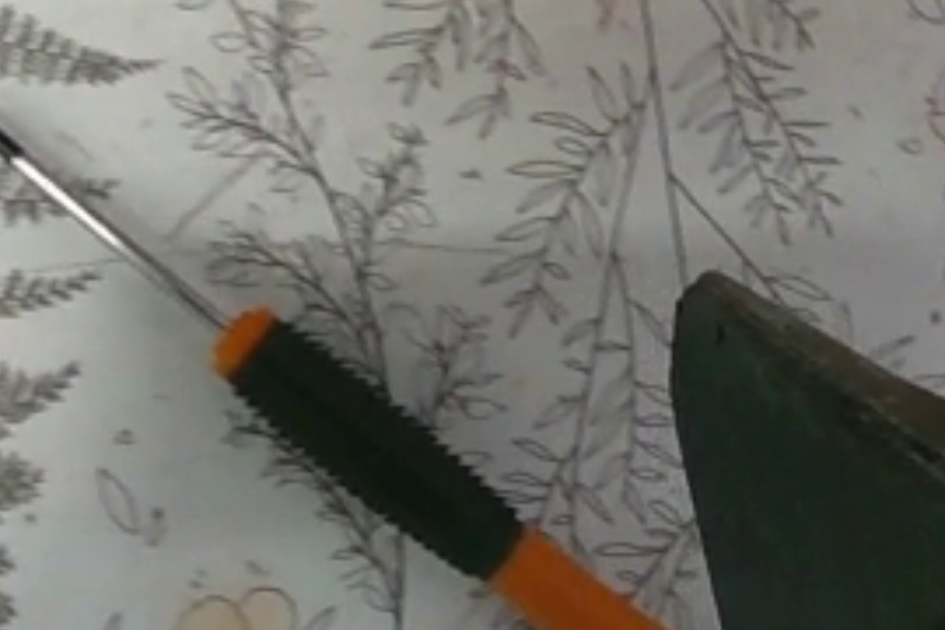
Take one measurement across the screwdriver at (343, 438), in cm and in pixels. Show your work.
Physical size ≈ 1.2 cm
Edge pixels: (321, 466), (381, 393)
Size in the image = √((381 - 321)² + (466 - 393)²) = 94 px
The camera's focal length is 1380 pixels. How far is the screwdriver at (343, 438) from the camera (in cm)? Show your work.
Depth = focal length × physical size / size in the image = 1380 × 1.2 / 94 = 17.6 cm
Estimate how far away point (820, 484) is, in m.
0.10
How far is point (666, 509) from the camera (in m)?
0.19
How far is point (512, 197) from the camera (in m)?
0.20
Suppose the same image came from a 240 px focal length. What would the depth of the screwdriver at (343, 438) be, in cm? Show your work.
Depth = focal length × physical size / size in the image = 240 × 1.2 / 94 = 3.1 cm
